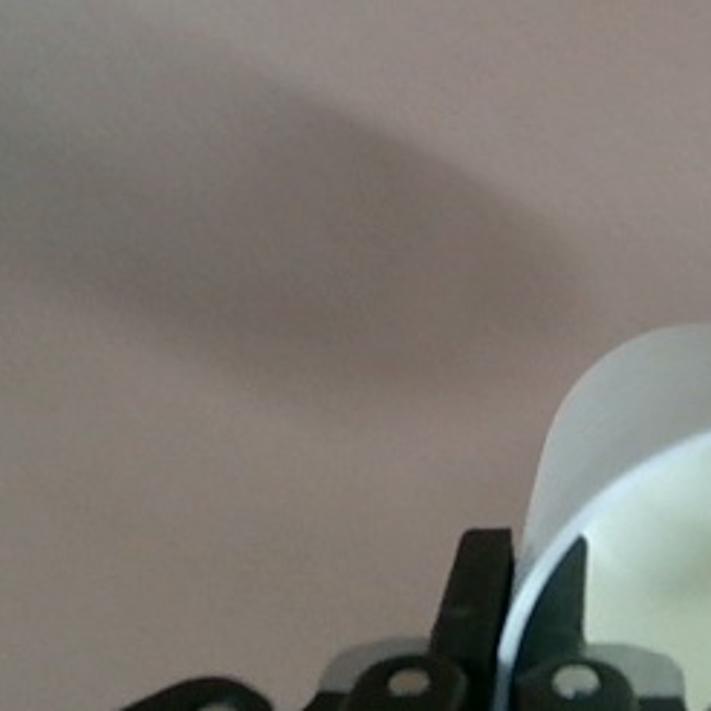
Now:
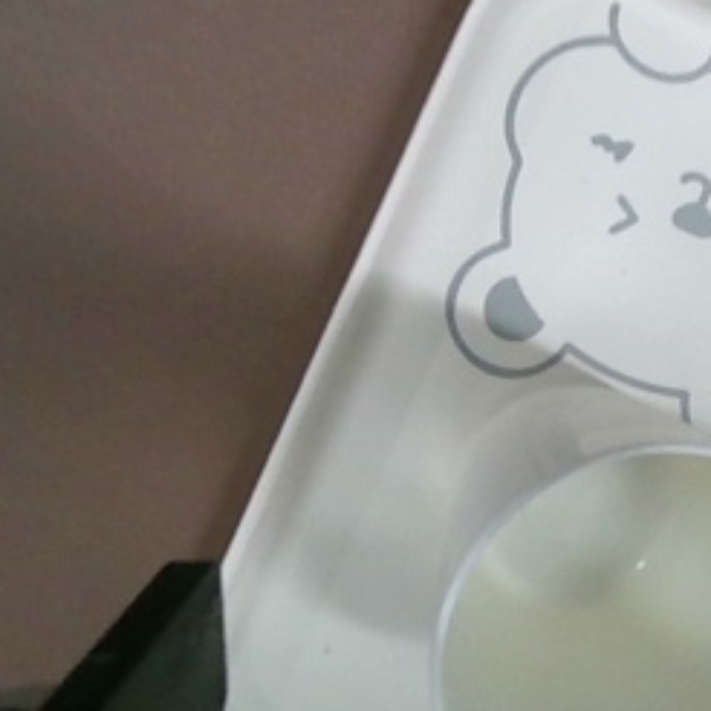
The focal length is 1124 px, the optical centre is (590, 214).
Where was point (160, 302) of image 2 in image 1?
hidden
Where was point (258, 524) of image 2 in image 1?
out of view
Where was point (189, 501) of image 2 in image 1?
hidden
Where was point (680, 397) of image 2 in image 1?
out of view
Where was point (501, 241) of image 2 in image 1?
out of view
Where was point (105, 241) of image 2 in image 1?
hidden
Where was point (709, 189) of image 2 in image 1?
out of view
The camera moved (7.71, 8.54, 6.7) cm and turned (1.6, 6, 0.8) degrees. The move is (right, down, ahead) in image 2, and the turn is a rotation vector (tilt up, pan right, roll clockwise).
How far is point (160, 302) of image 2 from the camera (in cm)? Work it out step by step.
Match in image 1: hidden, so can't triangulate
Estimated depth ≈ 24.6 cm
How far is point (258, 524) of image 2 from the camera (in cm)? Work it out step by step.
Match in image 1: out of view, so can't triangulate
Estimated depth ≈ 24.6 cm
